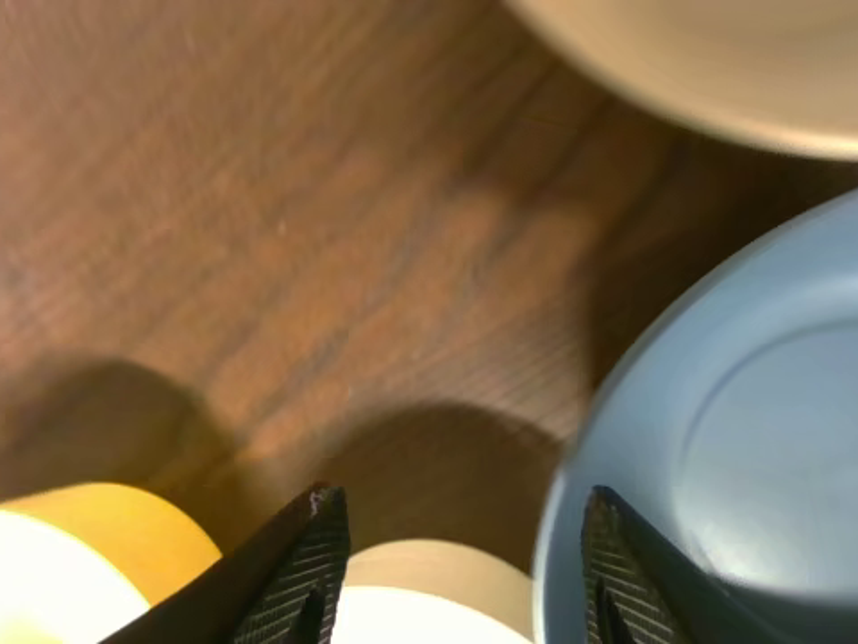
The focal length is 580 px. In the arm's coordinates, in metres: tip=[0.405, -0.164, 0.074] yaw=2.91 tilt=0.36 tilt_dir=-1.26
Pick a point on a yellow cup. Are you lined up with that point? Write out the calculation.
Yellow cup: at (40, 569)
Where the gripper would land: (511, 402)
Offset right in the image ≈ -0.134 m
Offset up in the image ≈ -0.048 m
Image right, in the arm's axes = (cos(yaw), sin(yaw)) = (cos(2.91), sin(2.91)) = (-0.973, 0.230)
Image up, in the arm's axes = (-sin(yaw), cos(yaw)) = (-0.230, -0.973)
Move = offset right × image right + offset up × image up = -0.134 × (-0.973, 0.230) + (-0.048) × (-0.230, -0.973) = (0.141, 0.016) m
Target = tip + move = (0.405, -0.164) + (0.141, 0.016) = (0.546, -0.148) m
Distance to move = √(0.141² + 0.016²) = 0.142 m
Lined up (within 0.02 m)? 0.142 ≥ 0.02, so no
